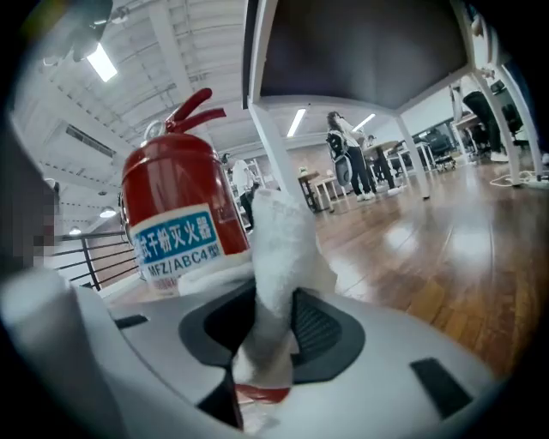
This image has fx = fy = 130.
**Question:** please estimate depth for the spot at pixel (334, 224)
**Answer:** Roughly 110.1 centimeters

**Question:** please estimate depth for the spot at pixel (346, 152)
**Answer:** Roughly 159.9 centimeters

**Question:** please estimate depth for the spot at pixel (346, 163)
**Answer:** Roughly 164.4 centimeters

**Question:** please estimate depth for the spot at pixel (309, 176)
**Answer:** Roughly 232.5 centimeters

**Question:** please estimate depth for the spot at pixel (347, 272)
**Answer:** Roughly 39.3 centimeters

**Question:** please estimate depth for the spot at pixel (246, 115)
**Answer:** Roughly 280.8 centimeters

